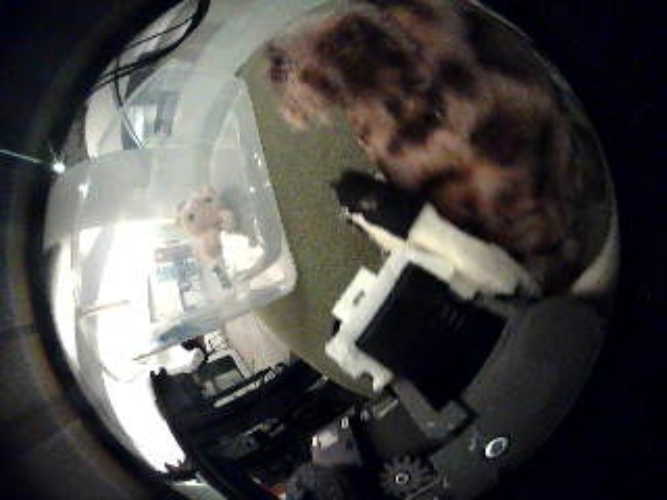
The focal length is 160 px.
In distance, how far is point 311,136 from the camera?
0.129 meters

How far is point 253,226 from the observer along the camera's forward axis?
0.397 feet

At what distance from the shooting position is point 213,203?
9.7cm

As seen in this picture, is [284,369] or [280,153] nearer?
[280,153]

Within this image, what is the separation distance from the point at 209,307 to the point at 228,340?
4576mm

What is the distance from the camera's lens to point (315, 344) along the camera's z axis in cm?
17.3

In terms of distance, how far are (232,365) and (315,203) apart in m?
4.059

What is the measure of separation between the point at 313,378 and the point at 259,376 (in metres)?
1.228

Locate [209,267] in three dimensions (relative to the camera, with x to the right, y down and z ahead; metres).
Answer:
(-0.078, 0.014, 0.084)

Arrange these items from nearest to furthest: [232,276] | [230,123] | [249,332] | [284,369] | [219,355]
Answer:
1. [232,276]
2. [230,123]
3. [284,369]
4. [249,332]
5. [219,355]

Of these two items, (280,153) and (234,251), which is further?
(280,153)

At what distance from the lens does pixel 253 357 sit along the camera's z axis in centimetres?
194.6

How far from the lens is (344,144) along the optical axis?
0.365 ft

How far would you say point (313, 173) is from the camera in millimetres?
134

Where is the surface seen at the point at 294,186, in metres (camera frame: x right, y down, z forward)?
(-0.037, -0.060, 0.150)

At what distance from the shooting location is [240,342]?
7.341 ft

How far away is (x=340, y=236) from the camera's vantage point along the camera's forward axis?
0.127 meters

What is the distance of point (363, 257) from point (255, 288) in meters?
0.086

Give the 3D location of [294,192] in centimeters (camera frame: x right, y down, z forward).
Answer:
(-3.6, -5.4, 15.1)

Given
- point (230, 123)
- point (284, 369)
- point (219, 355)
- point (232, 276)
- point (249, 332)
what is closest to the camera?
point (232, 276)

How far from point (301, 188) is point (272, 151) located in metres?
0.077

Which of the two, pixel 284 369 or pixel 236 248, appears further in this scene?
pixel 284 369

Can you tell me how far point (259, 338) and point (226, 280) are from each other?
1940 mm
